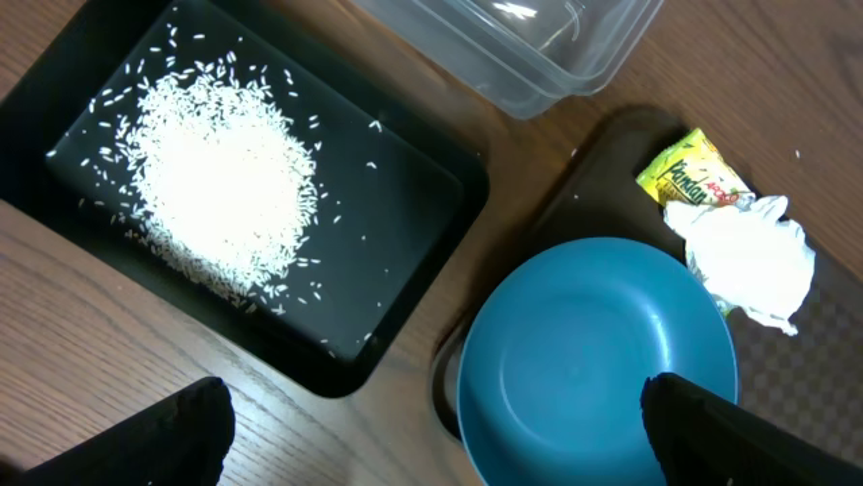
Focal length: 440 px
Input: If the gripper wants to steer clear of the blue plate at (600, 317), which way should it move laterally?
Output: left
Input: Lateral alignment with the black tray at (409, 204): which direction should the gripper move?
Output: left
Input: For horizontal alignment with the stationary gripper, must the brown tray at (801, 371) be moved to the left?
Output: yep
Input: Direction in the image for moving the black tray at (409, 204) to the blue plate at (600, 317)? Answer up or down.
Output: down
